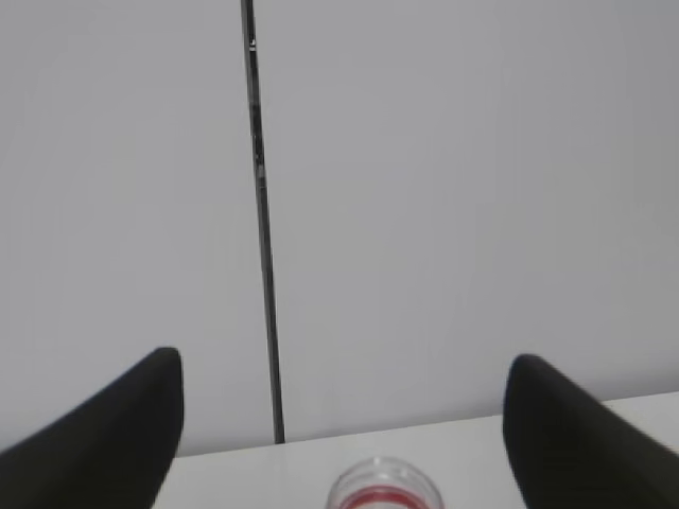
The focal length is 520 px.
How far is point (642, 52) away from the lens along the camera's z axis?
37.3 centimetres

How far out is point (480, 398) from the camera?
1.536ft

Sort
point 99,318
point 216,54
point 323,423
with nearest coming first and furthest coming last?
point 216,54 → point 99,318 → point 323,423

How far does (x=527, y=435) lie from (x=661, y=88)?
37.7cm

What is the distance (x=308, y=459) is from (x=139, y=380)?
14.29 inches

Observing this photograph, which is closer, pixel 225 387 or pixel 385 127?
pixel 385 127

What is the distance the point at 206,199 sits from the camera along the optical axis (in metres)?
0.351

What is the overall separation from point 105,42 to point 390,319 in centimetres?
27.5

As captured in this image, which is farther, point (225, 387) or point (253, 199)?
point (225, 387)

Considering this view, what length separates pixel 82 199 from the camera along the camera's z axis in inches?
13.34

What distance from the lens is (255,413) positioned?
42.8cm

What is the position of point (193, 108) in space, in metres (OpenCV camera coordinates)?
(-0.092, -0.081, 0.329)

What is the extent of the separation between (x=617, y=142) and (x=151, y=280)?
1.168 feet

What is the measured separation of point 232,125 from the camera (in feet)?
1.104

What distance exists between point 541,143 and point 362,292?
17.1 centimetres

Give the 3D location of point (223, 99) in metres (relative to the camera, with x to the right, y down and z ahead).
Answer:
(-0.073, -0.087, 0.330)

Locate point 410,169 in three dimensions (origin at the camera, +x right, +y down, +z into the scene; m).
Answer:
(0.050, -0.048, 0.369)

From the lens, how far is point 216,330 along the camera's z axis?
392 mm

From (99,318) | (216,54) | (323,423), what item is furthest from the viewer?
(323,423)

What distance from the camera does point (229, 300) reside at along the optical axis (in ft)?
1.259

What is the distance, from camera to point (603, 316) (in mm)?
459

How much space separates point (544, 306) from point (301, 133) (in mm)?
255
